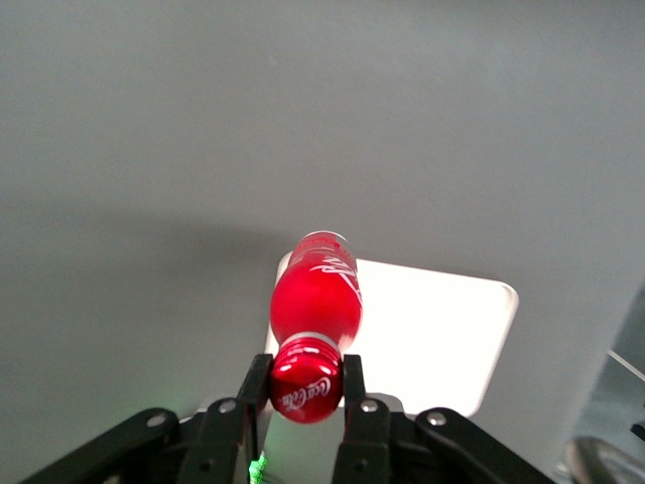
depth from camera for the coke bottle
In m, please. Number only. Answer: 0.184
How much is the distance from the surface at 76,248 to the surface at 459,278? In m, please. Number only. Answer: 0.561
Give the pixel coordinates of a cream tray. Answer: 443,343
